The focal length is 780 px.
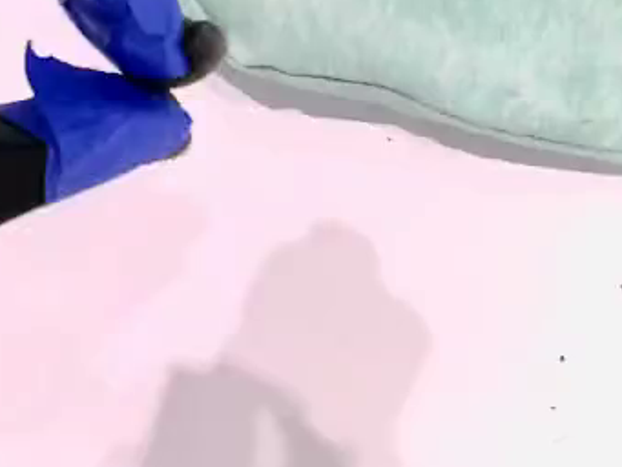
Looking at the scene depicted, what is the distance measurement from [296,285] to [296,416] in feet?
0.100

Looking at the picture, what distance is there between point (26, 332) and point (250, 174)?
7.6 centimetres

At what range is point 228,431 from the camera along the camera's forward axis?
18.3 cm

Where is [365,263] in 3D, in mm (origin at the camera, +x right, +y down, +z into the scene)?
(12, 7, 174)

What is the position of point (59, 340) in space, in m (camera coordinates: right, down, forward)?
(-0.065, 0.030, 0.203)

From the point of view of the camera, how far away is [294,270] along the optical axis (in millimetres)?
183

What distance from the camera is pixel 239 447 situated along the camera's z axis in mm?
181

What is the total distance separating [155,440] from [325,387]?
0.150 ft

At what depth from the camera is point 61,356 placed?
0.201 metres

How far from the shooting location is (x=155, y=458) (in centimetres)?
19.0

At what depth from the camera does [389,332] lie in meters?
0.169

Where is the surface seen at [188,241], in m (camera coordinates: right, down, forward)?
(-0.031, 0.002, 0.196)

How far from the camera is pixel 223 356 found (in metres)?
0.187

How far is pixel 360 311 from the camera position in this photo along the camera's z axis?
17.3 cm

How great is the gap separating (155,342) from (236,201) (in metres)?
0.042

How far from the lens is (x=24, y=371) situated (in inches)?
8.02

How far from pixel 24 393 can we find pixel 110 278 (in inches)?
1.48
